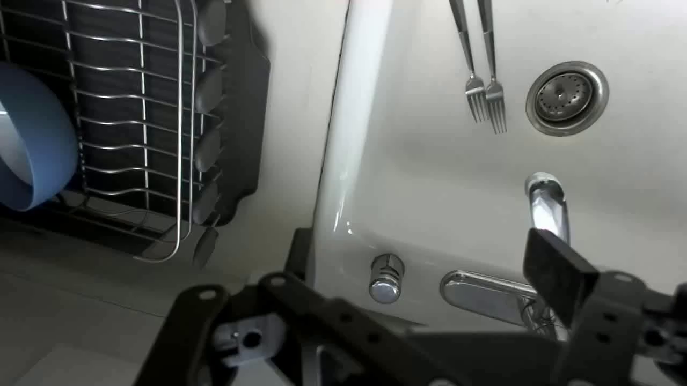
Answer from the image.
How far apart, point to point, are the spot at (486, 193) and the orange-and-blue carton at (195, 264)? I can't spot any orange-and-blue carton.
